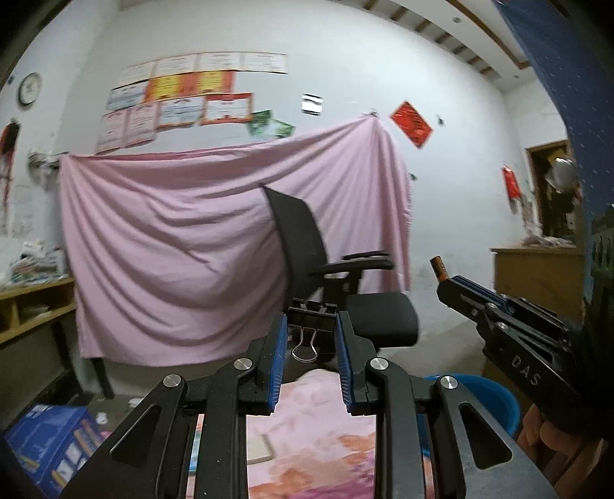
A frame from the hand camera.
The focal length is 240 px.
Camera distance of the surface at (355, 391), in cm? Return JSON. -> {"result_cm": 6.6}
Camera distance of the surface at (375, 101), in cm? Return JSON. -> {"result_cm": 129.6}
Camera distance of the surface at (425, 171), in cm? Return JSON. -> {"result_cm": 143.1}
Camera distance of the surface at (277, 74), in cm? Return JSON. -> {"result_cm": 108.5}
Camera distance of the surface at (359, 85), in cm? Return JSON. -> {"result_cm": 125.6}
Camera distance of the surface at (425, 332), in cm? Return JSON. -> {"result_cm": 148.3}
